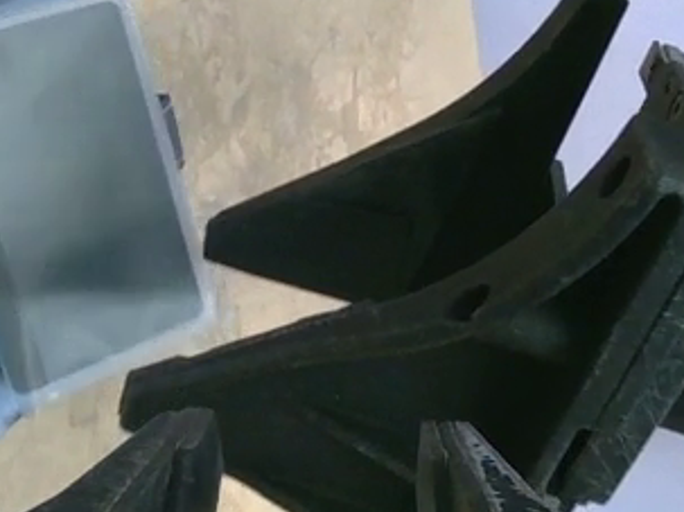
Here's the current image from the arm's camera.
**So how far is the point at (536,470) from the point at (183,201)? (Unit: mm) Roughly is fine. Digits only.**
133

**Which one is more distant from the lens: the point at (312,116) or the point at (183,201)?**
point at (312,116)

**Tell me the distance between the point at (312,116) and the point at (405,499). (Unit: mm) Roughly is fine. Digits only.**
247

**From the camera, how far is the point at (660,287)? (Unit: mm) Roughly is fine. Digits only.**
156

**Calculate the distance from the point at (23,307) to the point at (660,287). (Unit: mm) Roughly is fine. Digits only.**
153

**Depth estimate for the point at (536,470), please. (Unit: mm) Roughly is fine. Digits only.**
174

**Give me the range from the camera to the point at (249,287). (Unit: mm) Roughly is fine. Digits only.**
365

